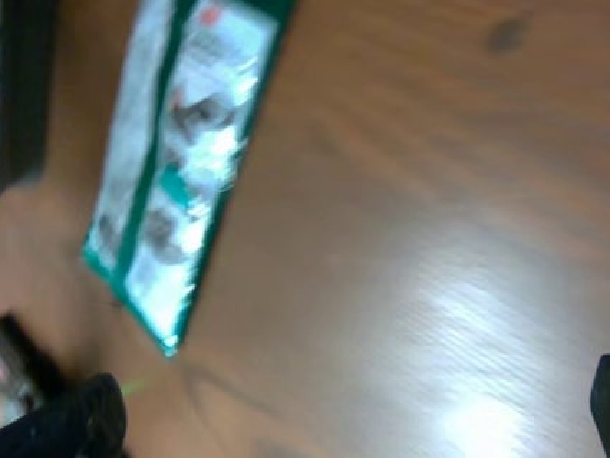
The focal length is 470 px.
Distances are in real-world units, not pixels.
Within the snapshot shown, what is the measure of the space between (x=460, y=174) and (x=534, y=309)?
68 millimetres

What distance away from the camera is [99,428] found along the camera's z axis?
88 mm

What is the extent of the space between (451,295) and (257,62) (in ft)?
0.554

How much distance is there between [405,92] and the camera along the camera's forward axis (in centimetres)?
22.0

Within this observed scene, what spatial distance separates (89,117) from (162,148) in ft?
0.438

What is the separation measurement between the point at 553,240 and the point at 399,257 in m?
0.075

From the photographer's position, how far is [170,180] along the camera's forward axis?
33.1 centimetres

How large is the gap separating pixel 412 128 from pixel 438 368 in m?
0.120

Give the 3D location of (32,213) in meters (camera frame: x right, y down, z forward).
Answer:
(-0.300, -0.017, 0.540)

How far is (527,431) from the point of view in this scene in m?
0.202

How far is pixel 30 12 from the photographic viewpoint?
423 millimetres

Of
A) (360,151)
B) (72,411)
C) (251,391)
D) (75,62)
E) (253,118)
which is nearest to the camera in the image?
(72,411)

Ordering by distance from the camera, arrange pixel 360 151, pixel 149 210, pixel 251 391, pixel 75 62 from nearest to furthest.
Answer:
pixel 360 151, pixel 251 391, pixel 149 210, pixel 75 62

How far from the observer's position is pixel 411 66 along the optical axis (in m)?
0.216

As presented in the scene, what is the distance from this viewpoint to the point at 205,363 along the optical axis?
364 mm

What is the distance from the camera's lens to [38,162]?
497 millimetres

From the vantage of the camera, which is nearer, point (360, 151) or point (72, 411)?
point (72, 411)

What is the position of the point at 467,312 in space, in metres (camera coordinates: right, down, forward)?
(0.077, 0.039, 0.214)

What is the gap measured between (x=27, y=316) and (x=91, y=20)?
1.257 ft

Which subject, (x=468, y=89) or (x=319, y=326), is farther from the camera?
(x=319, y=326)

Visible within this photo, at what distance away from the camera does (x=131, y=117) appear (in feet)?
1.178

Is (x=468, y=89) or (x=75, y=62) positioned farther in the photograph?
(x=75, y=62)

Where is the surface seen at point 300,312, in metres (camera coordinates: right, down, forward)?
(-0.002, 0.051, 0.288)
